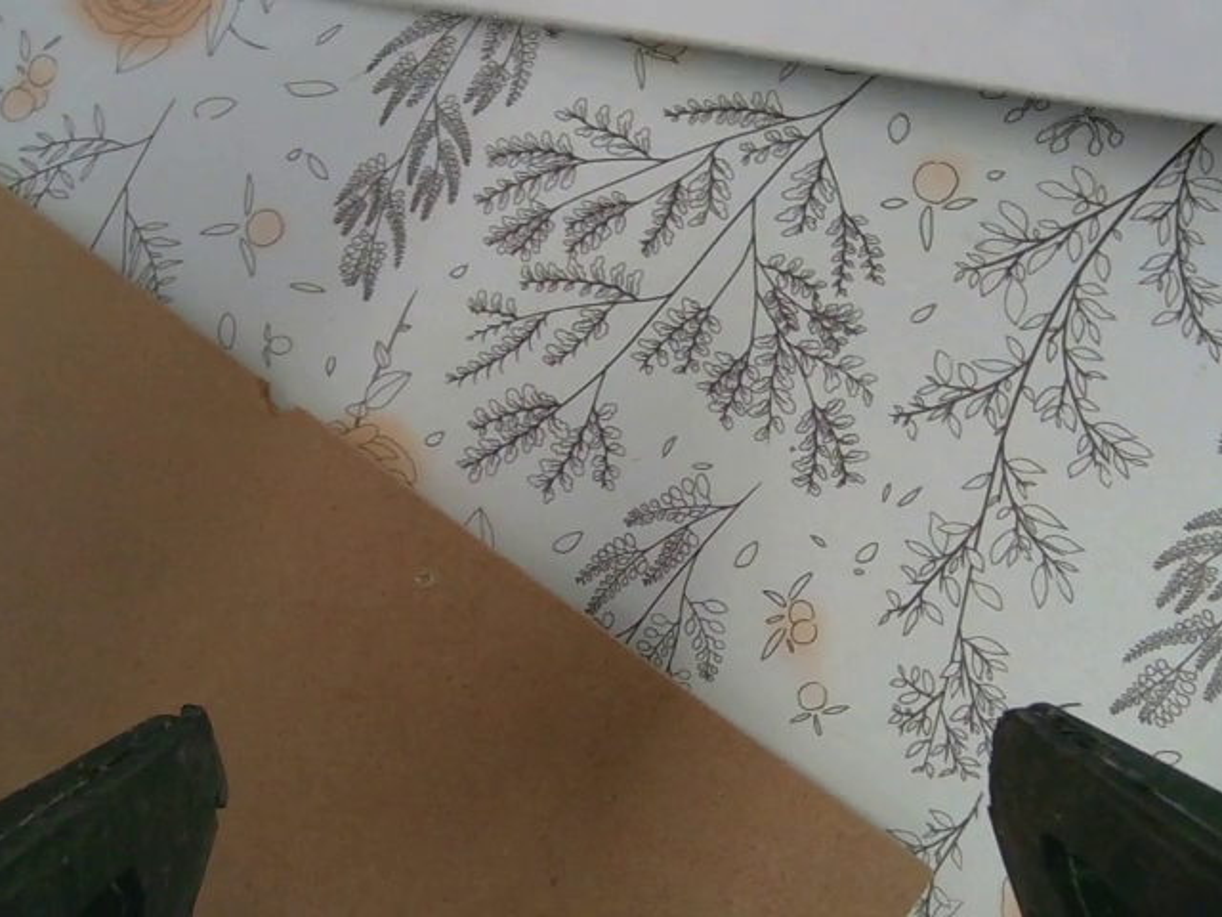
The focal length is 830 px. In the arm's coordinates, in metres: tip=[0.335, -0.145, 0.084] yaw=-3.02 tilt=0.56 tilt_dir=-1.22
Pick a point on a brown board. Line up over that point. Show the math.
Brown board: at (88, 545)
Spot straight below the gripper: (652, 666)
Offset right in the image ≈ -0.129 m
Offset up in the image ≈ 0.025 m
Image right, in the arm's axes = (cos(yaw), sin(yaw)) = (cos(-3.02), sin(-3.02)) = (-0.993, -0.121)
Image up, in the arm's axes = (-sin(yaw), cos(yaw)) = (0.121, -0.993)
Move = offset right × image right + offset up × image up = -0.129 × (-0.993, -0.121) + 0.025 × (0.121, -0.993) = (0.131, -0.009) m
Goal = tip + move = (0.335, -0.145) + (0.131, -0.009) = (0.466, -0.154) m
Distance to move = √(0.131² + (-0.009)²) = 0.131 m
Lined up before the move (within 0.02 m)? 0.131 ≥ 0.02, so no
